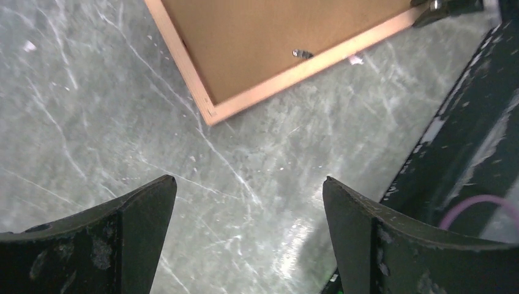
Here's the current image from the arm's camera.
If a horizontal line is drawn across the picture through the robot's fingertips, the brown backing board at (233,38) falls above it.
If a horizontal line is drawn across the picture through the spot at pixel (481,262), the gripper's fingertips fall above it.
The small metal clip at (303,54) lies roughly 0.19 metres from the fingertips.
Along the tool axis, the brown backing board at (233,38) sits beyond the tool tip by 0.19 metres.
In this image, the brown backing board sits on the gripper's left.
